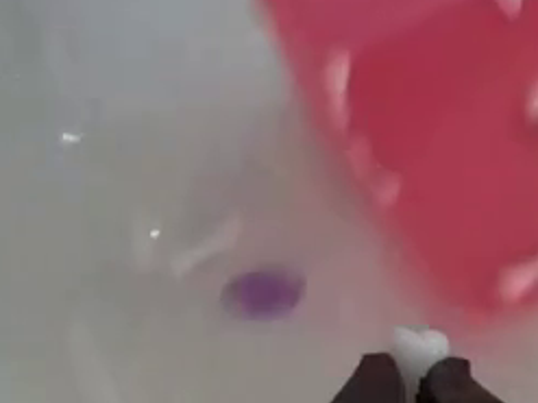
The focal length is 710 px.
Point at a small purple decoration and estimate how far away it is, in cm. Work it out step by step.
Pixel: (264, 292)
Edges: (223, 292), (303, 292)
Size in pixels = 303 − 223 = 80 px
Physical size ≈ 2.6 cm
Distance from the camera = focal length × physical size ÷ size in pixels = 710 × 2.6 ÷ 80 = 23.1 cm
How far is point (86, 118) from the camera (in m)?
0.25
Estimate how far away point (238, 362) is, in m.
0.22
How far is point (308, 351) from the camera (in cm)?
22.5
